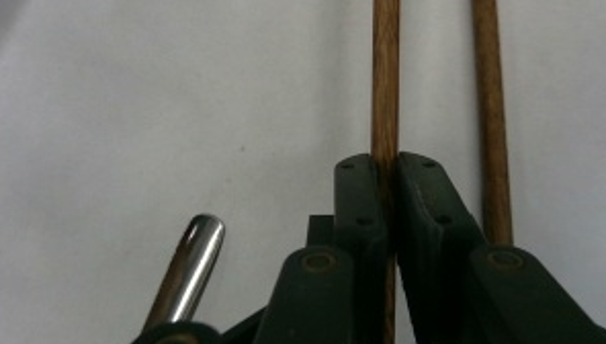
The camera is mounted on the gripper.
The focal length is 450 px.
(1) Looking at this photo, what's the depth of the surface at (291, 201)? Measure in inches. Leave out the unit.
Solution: 4.9
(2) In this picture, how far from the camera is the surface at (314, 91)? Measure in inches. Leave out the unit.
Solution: 4.8
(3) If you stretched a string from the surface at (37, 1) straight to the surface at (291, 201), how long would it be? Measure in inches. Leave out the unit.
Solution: 3.3
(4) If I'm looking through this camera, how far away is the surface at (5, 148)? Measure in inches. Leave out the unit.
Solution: 5.0
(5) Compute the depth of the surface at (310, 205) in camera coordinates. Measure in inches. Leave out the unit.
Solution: 4.9
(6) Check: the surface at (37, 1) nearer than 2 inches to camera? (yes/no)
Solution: No.
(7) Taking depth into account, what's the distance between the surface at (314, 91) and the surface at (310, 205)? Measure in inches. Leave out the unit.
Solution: 1.2
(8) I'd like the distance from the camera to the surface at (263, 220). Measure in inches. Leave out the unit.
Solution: 4.9
